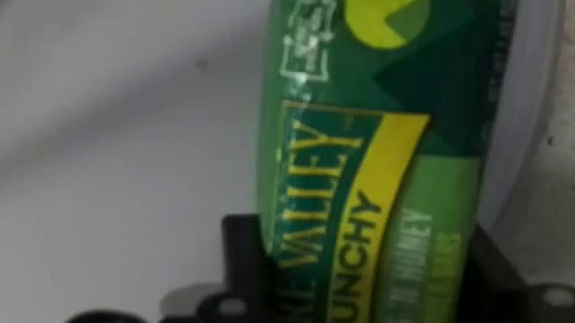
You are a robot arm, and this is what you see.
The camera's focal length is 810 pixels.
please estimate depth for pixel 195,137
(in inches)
Approx. 8.6 in

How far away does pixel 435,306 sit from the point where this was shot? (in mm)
Approx. 145 mm

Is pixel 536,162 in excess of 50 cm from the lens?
Nope

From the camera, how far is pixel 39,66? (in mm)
Approx. 206 mm

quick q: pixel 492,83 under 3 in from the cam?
Nope

